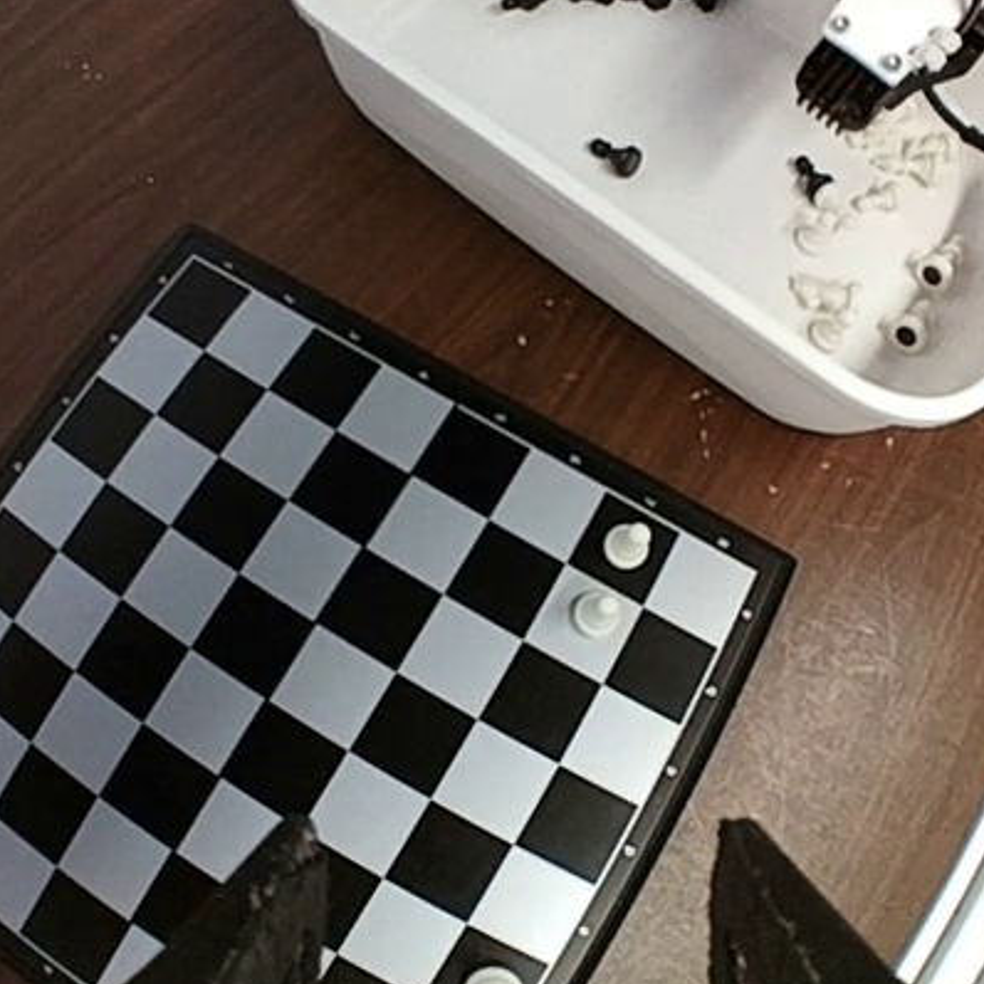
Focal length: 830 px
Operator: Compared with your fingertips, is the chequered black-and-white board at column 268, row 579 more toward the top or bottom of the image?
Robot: top
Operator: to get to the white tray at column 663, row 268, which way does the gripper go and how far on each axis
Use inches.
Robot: 2 inches right, 1 inch up and 8 inches forward
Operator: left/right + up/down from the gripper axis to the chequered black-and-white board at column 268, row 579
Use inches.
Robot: 3 inches left; 3 inches down
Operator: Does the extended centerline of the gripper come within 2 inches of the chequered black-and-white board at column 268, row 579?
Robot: no
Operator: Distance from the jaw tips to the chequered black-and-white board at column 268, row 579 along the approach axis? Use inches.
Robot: approximately 7 inches
